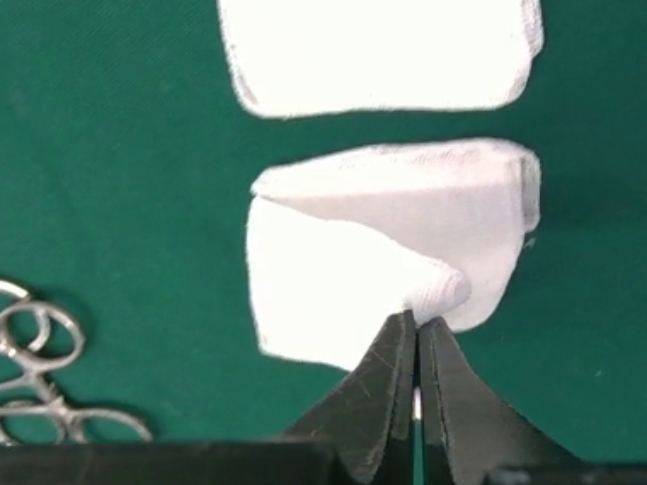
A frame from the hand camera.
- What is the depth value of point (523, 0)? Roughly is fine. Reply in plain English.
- I'd say 14 cm.
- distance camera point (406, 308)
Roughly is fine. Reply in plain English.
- Around 16 cm.
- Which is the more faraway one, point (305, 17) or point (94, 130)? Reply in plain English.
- Point (94, 130) lies farther out.
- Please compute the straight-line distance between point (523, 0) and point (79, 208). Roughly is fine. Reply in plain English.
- The distance is about 13 cm.
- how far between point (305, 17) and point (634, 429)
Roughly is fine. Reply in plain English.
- Roughly 15 cm in a straight line.
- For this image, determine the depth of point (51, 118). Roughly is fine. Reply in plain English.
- Roughly 18 cm.
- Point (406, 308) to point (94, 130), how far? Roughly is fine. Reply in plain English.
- ~9 cm
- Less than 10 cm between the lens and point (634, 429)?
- no
